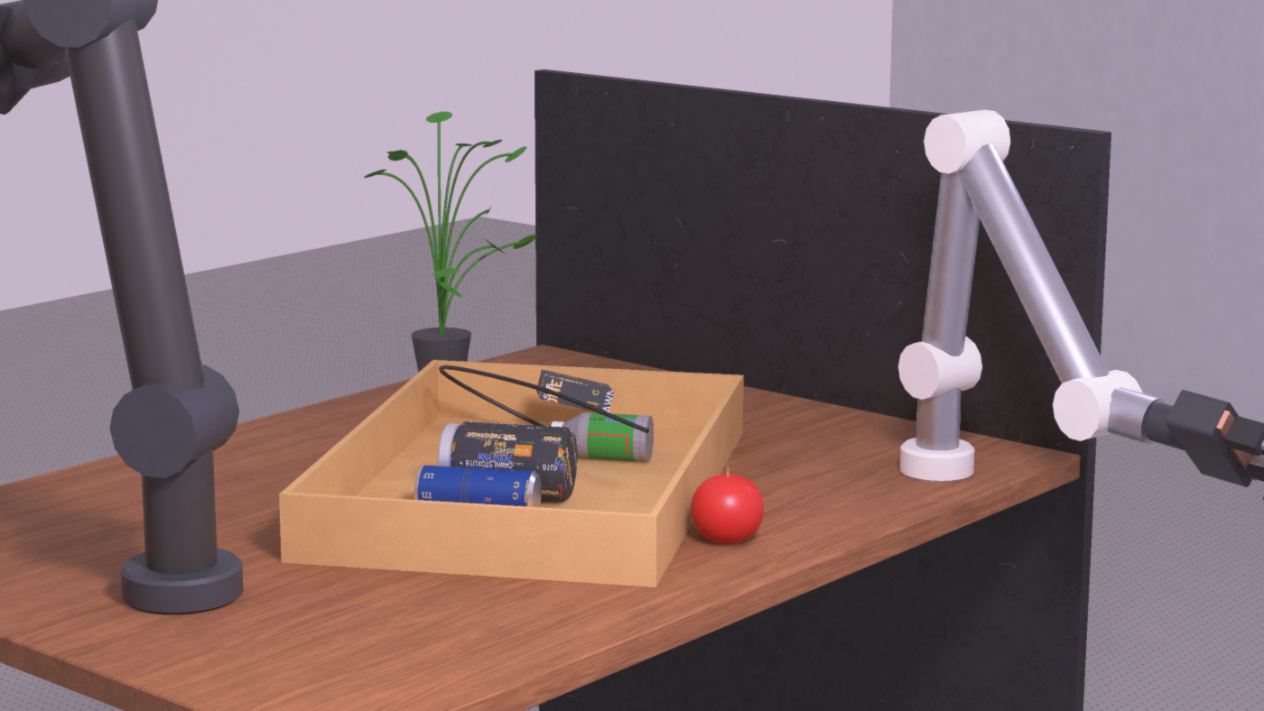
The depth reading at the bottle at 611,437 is 2.92m.
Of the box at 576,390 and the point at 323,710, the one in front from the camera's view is the point at 323,710.
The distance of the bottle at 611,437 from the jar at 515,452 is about 0.20m.
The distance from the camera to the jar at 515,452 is 2.75m.
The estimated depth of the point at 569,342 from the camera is 3.51m.
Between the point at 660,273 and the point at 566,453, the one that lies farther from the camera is the point at 660,273.
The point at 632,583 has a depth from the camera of 2.51m.
